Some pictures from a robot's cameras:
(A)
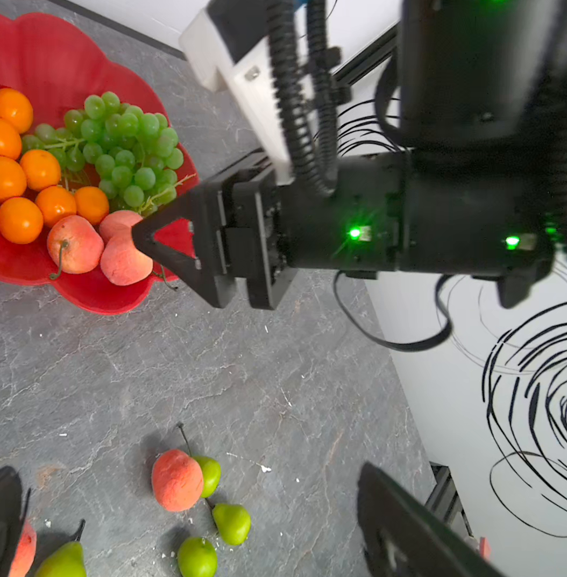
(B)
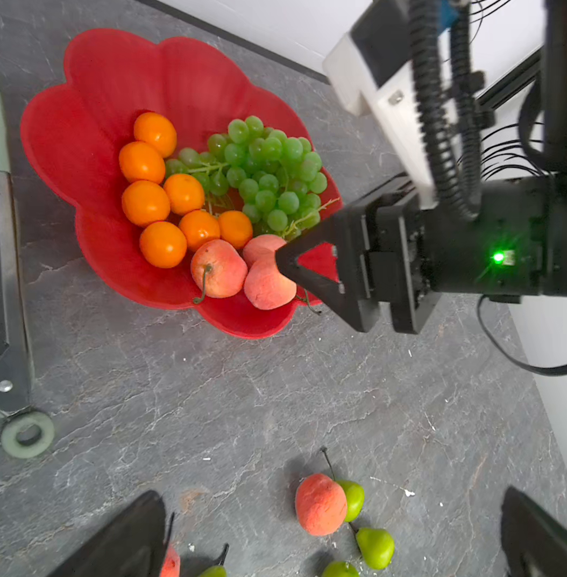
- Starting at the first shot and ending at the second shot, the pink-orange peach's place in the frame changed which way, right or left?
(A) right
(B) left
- (A)
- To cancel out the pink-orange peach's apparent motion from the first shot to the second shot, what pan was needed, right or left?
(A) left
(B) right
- (B)
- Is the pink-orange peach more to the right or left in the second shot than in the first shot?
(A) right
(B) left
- (A)
